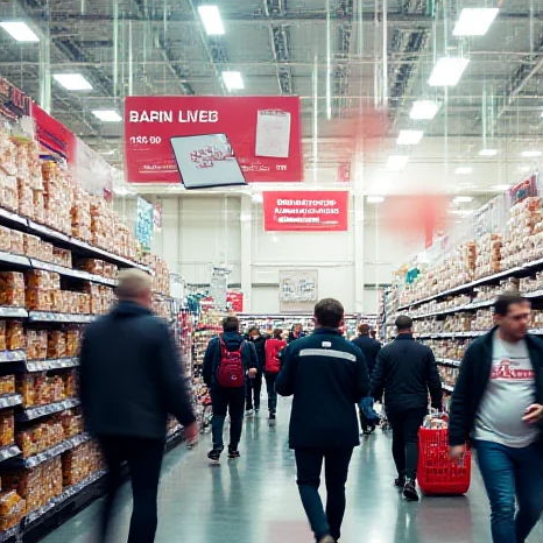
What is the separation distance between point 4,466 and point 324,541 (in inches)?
82.4

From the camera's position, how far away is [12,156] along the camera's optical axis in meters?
5.58

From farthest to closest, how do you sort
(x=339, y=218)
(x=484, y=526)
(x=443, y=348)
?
(x=339, y=218) > (x=443, y=348) > (x=484, y=526)

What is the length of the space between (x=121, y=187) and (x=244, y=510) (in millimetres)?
19993

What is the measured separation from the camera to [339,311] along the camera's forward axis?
5.09 m

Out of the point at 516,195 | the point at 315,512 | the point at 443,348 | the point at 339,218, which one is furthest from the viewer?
the point at 339,218

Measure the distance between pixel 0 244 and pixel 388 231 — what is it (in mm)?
24504

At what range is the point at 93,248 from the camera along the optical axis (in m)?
7.51

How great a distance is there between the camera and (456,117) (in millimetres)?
23030

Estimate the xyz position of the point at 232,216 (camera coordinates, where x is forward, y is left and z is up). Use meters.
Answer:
(29.93, 1.33, 1.91)

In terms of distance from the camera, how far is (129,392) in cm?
435

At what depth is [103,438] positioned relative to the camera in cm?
438

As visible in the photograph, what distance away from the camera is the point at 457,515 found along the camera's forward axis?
21.1 ft

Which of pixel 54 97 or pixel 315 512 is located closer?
pixel 315 512

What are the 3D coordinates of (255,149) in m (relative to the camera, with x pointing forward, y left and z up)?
(9.89, 0.17, 1.39)

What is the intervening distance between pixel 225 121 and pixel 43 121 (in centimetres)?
277

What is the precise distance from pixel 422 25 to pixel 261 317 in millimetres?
14059

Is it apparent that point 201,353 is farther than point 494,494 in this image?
Yes

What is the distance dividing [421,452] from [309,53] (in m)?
12.1

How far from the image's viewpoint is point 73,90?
757 inches

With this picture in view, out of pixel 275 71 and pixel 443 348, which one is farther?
pixel 275 71

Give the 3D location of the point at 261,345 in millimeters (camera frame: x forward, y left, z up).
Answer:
(16099, 176, -1378)

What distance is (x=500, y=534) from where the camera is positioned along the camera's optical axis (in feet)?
13.8
